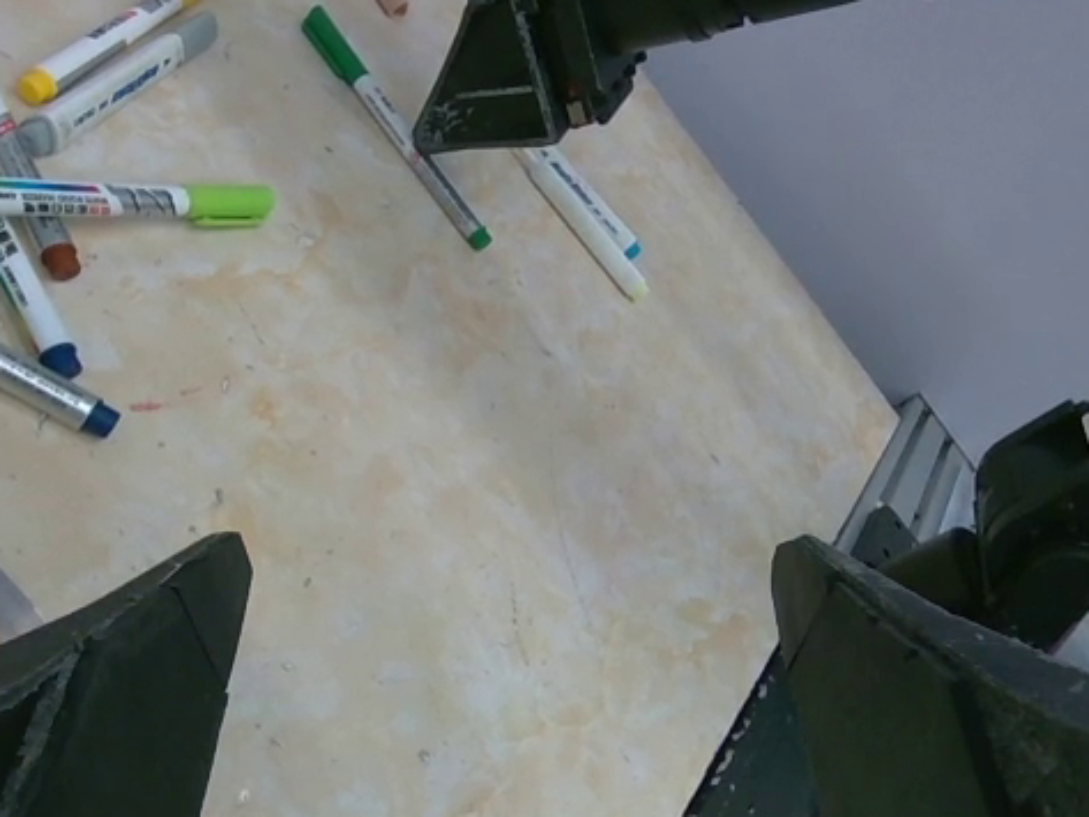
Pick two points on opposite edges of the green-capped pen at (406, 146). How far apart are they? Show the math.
Real size ~ 13.7 cm
Opposite edges: (309, 14), (481, 247)
Apparent size = sqrt((481 - 309)**2 + (247 - 14)**2) = 290 px
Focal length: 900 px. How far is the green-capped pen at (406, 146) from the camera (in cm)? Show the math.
Distance from the camera = focal length * real size / apparent size = 900 * 13.7 / 290 = 42.5 cm
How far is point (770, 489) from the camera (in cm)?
50.8
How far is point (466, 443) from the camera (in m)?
0.361
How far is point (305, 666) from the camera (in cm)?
26.6
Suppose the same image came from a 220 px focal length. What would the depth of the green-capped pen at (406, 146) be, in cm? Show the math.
Distance from the camera = focal length * real size / apparent size = 220 * 13.7 / 290 = 10.4 cm
